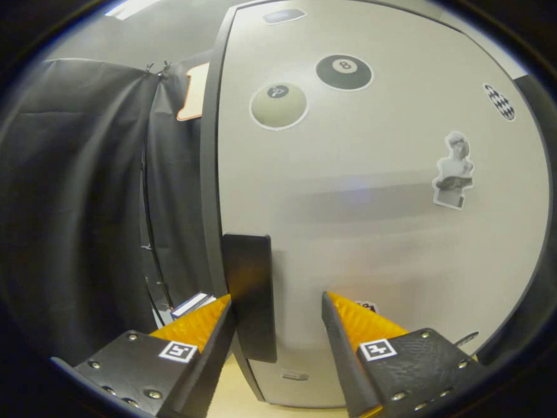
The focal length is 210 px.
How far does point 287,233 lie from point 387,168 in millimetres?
78

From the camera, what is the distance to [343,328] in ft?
0.285

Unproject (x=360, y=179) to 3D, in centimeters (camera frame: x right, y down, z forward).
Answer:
(4.9, -2.1, 11.6)

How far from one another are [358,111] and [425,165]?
0.190ft

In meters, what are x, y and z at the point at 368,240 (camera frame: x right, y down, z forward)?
(0.055, 0.022, 0.117)

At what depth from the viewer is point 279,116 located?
0.411 ft

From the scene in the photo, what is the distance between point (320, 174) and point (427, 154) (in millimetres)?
73

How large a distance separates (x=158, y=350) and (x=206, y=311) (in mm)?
51

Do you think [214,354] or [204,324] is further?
[204,324]

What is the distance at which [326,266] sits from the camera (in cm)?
12.6

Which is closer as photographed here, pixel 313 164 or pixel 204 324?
pixel 204 324

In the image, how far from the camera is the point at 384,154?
0.110m

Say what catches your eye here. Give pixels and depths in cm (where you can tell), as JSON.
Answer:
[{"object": "dark handle", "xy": [249, 296]}, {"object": "cabinet door", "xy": [380, 220], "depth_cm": 11.4}, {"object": "bust", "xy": [454, 170]}, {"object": "eight-ball", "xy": [343, 72]}]

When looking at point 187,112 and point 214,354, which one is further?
point 187,112

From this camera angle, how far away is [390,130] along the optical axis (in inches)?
4.21

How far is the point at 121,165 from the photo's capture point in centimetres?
53.7

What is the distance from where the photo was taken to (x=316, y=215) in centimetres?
12.5

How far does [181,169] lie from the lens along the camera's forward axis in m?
0.571
